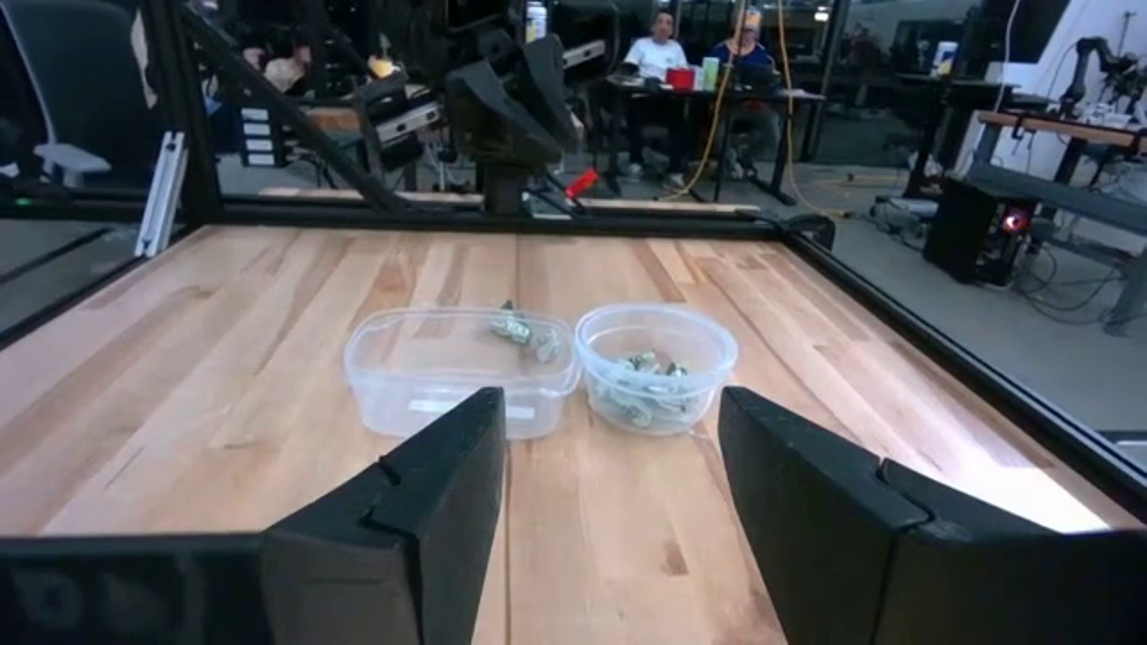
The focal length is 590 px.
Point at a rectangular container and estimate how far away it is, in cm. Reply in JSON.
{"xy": [463, 366], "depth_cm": 43.5}
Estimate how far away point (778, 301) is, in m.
0.581
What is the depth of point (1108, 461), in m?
0.349
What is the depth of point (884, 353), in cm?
49.1
